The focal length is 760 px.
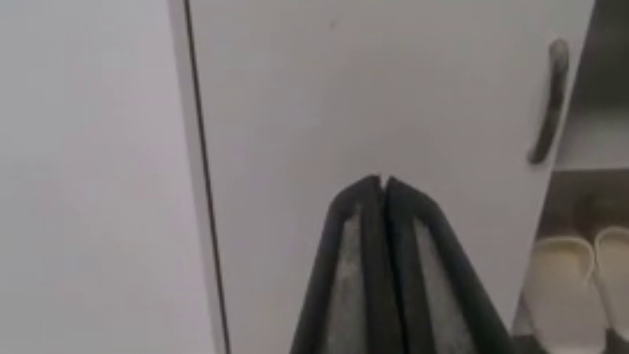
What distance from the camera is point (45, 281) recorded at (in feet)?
3.20

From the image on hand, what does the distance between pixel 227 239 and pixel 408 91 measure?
0.562 feet

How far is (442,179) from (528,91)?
8.6cm

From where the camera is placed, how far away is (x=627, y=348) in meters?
1.00

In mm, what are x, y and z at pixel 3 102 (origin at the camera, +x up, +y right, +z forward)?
(78, -333, 820)

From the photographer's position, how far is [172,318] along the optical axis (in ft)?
3.41

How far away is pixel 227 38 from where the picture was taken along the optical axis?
0.46 m

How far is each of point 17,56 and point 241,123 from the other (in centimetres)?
39.6

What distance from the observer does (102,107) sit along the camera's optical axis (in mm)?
831

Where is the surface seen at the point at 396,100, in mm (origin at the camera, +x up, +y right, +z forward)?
(50, 54, 505)

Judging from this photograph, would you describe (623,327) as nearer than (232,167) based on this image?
No

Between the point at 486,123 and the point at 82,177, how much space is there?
0.53m

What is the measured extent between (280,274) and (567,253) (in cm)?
40.0

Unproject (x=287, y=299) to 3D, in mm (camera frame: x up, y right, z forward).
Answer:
(-99, -21, 603)

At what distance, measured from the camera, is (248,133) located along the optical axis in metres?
0.51

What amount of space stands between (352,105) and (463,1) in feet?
0.31

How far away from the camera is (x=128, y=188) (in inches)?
35.42

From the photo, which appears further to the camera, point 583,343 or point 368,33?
point 583,343

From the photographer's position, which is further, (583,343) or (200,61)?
(583,343)

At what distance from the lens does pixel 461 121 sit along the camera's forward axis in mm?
521

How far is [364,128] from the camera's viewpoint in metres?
0.51
